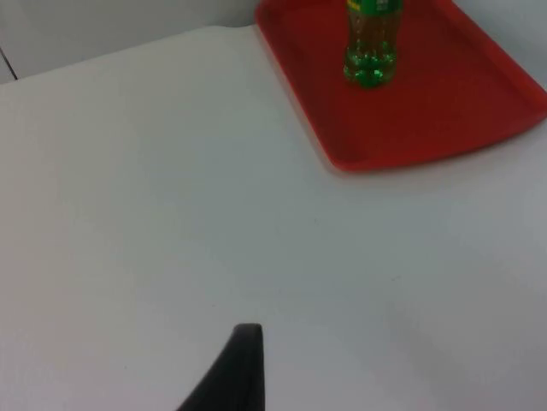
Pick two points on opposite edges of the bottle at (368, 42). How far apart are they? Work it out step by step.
True size: about 5.2 cm
Edges: (349, 42), (395, 44)
Apparent size = sqrt((395 - 349)^2 + (44 - 42)^2) = 46 px
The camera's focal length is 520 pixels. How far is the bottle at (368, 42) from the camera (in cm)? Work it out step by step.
Distance = focal length * true size / apparent size = 520 * 5.2 / 46 = 58.8 cm
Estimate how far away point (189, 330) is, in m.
0.44
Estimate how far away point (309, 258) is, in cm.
47.9
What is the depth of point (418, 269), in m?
0.46
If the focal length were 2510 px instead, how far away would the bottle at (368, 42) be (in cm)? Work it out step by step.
Distance = focal length * true size / apparent size = 2510 * 5.2 / 46 = 283.7 cm
